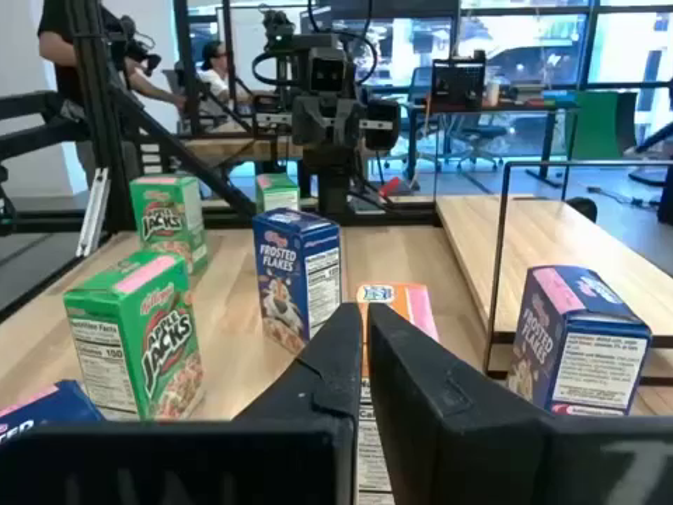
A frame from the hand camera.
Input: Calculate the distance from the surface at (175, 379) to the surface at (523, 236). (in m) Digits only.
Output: 0.418
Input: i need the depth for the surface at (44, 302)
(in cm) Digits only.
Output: 51.1
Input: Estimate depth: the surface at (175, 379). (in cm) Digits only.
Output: 31.9
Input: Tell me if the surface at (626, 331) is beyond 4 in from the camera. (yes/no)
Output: Yes.
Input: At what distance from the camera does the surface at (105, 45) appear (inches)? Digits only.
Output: 26.2
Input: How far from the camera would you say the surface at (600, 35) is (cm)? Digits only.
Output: 368.6
